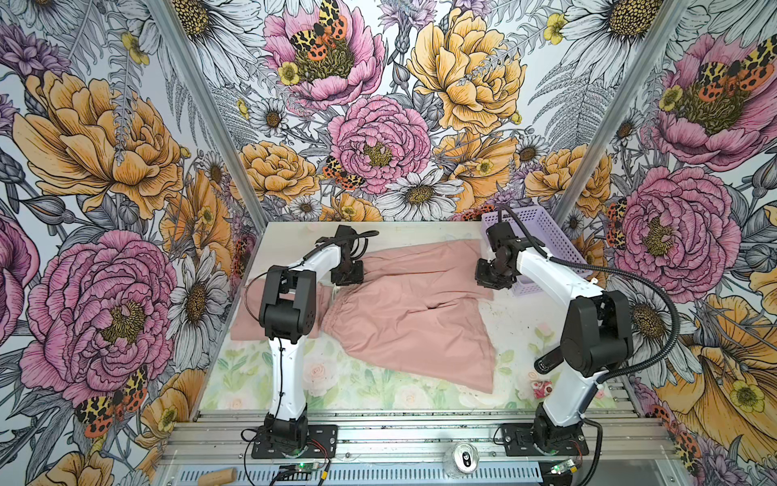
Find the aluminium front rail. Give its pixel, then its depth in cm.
(207, 439), 75.9 cm
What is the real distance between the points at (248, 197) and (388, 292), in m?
0.644
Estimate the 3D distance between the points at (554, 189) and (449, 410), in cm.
86.8
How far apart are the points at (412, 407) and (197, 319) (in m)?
0.648
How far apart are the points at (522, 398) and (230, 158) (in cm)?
114.0
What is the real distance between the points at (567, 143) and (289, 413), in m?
1.111
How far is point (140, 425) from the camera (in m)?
0.677
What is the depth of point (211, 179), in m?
0.935
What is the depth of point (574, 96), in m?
0.901
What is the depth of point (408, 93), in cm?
89.7
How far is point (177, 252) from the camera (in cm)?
79.6
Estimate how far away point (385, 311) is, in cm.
95.7
